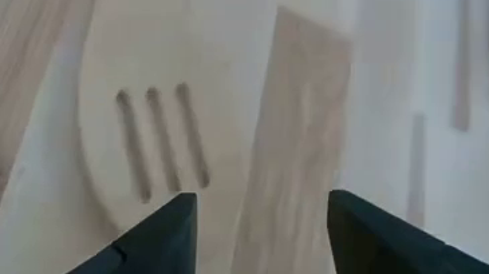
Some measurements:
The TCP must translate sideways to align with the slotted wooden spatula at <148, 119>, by 4.1 cm to the left.
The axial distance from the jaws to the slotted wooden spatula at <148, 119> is 6.4 cm.
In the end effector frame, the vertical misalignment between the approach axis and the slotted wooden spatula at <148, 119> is 0.4 cm up.
